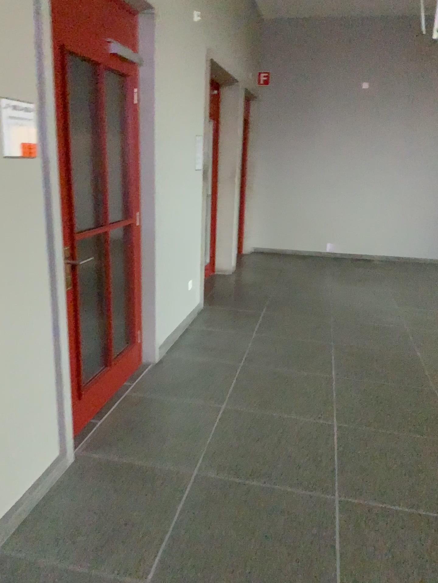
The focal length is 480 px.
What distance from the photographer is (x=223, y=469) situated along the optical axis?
243cm

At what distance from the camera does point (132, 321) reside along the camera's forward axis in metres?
3.43

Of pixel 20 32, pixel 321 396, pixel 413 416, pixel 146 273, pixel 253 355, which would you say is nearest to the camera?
pixel 20 32

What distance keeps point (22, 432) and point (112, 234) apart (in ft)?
4.65

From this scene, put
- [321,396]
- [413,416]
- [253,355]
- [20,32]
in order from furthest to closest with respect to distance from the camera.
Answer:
[253,355] → [321,396] → [413,416] → [20,32]

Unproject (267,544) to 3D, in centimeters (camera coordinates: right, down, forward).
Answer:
(20, 106, 198)

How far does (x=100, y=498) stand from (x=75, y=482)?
7.0 inches

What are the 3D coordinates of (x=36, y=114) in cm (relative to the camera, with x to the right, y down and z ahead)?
(-73, -69, 195)

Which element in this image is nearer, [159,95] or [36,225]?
[36,225]

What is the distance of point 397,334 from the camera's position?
4.43m

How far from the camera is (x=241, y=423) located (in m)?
2.86

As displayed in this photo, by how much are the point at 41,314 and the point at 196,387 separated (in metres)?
1.45

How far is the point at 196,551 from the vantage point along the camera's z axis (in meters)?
1.93

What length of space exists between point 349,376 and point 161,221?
1813 mm

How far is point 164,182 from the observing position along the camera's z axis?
3693mm

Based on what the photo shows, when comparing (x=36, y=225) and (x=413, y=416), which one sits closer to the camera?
(x=36, y=225)

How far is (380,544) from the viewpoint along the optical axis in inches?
78.7

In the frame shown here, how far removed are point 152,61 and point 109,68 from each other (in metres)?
0.57

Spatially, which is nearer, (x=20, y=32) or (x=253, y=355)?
(x=20, y=32)

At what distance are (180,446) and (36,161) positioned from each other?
1612 mm

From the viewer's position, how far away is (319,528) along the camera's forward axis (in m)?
2.07

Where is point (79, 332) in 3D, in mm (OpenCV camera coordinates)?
(-794, 273, 2771)

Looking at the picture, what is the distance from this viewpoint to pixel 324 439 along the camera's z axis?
107 inches
